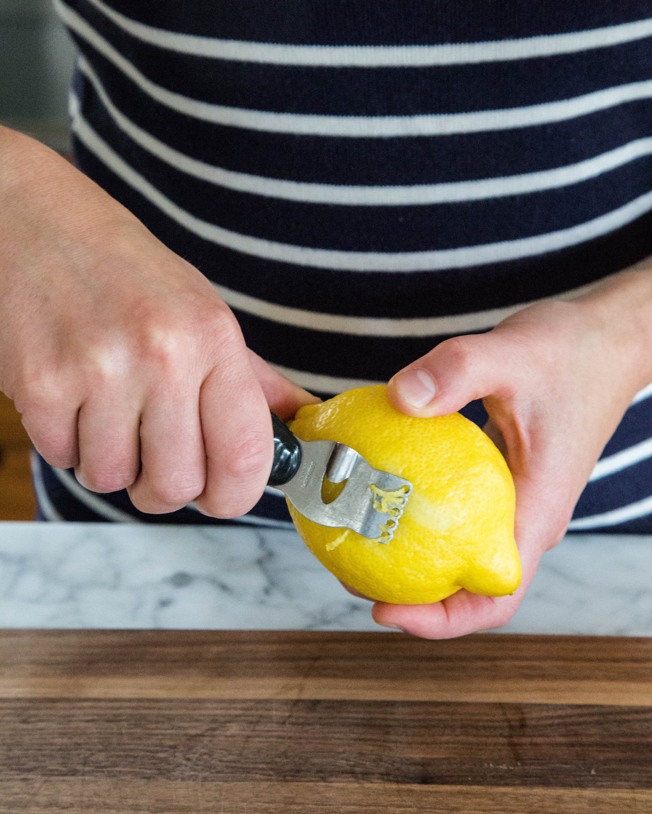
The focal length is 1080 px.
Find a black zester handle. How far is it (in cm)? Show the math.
Pixel: (284, 453)
Opposite edges: (276, 415), (284, 483)
Apparent size = sqrt((284 - 276)^2 + (483 - 415)^2) = 68 px
Real size: about 2.1 cm
Distance from the camera = focal length * real size / apparent size = 1080 * 2.1 / 68 = 33.4 cm
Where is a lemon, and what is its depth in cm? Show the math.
Pixel: (433, 512)
Opposite edges: (328, 400), (498, 595)
Apparent size = sqrt((498 - 328)^2 + (595 - 400)^2) = 259 px
Real size: about 7.9 cm
Distance from the camera = focal length * real size / apparent size = 1080 * 7.9 / 259 = 32.9 cm
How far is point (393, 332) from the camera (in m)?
0.41
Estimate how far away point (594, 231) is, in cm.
40.7
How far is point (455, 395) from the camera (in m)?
0.33
